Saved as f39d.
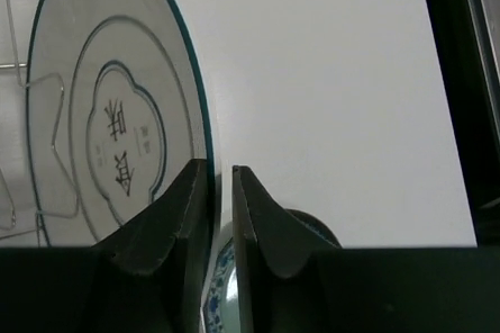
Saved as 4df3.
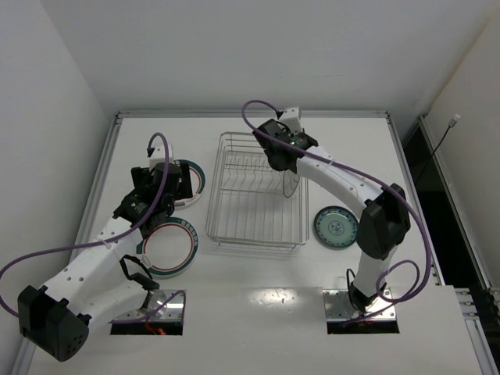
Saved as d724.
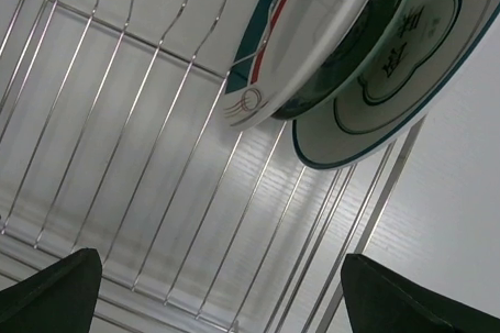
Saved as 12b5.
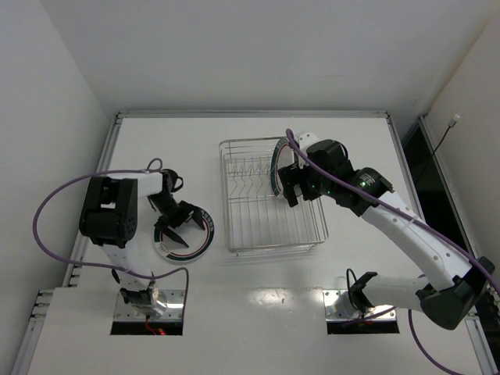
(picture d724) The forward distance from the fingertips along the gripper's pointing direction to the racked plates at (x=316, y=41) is 101 millimetres.
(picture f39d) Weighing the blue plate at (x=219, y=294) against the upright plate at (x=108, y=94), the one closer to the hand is the upright plate.
